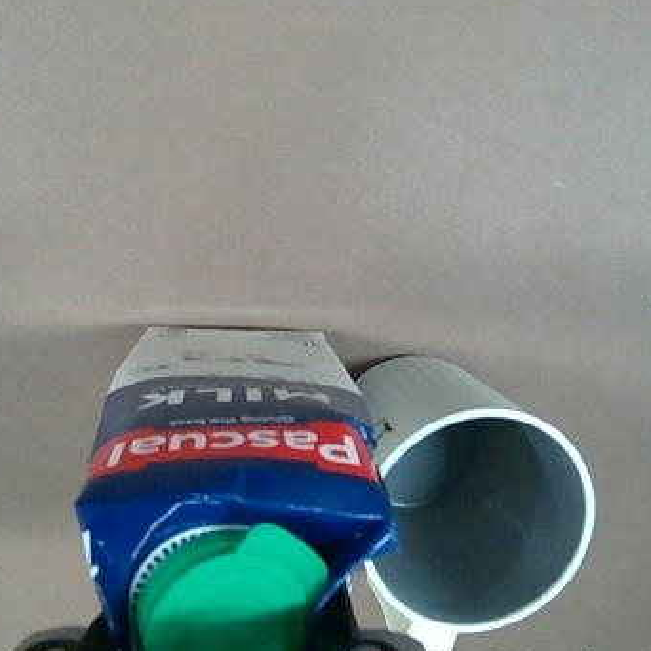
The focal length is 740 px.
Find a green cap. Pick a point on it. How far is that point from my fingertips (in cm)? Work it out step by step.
Where the fingertips would meet: at (235, 627), depth ≈ 16.4 cm
Green cap: at (227, 602), depth ≈ 12.2 cm
Forward = object depth - fingertip depth = 12.2 - 16.4 = -4.2 cm
Right of the fingertips ≈ 0.1 cm
Down from the fingertips ≈ -2.0 cm
Distance = √(forward² + right² + down²) = √((-4.2)² + 0.1² + (-2.0)²) = 4.7 cm
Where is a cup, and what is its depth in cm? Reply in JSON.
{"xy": [490, 488], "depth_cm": 31.9}
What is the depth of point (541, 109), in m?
0.316
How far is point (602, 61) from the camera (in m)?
0.314
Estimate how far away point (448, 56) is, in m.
0.309
